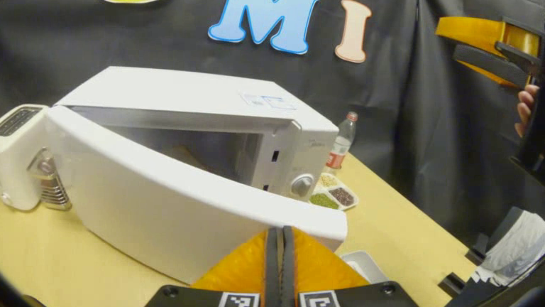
Prompt: How far away from the viewer does the half-open microwave door seen at 175,202 sit? Answer in cm. Reply in plain English.
Response: In this image, the depth of the half-open microwave door seen at 175,202 is roughly 15.4 centimeters.

Prompt: The bottle seen at 341,143 and the spot at 138,173: which is further from the camera? Reply in plain English.
Response: Between the spot at 138,173 and the bottle seen at 341,143, the one that lies farther from the camera is the bottle seen at 341,143.

Prompt: Work out how far the bottle seen at 341,143 is from the white sectioned dish seen at 333,197. Answer in cm. Reply in plain English.
Response: Measured point to point, the bottle seen at 341,143 and the white sectioned dish seen at 333,197 are 18.3 centimeters apart.

Prompt: How far does the camera sit from the small white tray seen at 364,266? Answer in cm. Reply in plain English.
Response: The distance between the lens and the small white tray seen at 364,266 is 38.8 centimeters.

Prompt: How much farther off is the white sectioned dish seen at 333,197 than the spot at 319,173? Answer in cm. Reply in plain English.
Response: With the spot at 319,173 set to zero depth, the white sectioned dish seen at 333,197 sits at 17.6 centimeters.

Prompt: What is the direct line distance between the small white tray seen at 364,266 and the half-open microwave door seen at 175,202? Answer in cm. Reply in plain English.
Response: In the real scene, the small white tray seen at 364,266 and the half-open microwave door seen at 175,202 are separated by 41.4 centimeters, point to point.

Prompt: how far is the spot at 138,173 from the spot at 333,106 in real life
Answer in cm. Reply in plain English.
Response: The actual distance between the spot at 333,106 and the spot at 138,173 is close to 86.8 centimeters.

